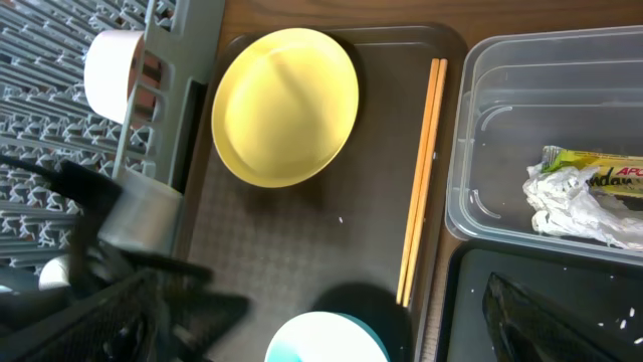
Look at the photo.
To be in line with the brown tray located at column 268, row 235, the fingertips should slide 5.8 centimetres left.
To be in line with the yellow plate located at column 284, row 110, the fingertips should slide 4.2 centimetres left.
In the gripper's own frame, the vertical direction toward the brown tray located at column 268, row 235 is down.
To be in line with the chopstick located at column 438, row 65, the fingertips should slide 11.7 centimetres right.
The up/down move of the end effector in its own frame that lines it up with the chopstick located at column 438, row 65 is 4.0 centimetres up.
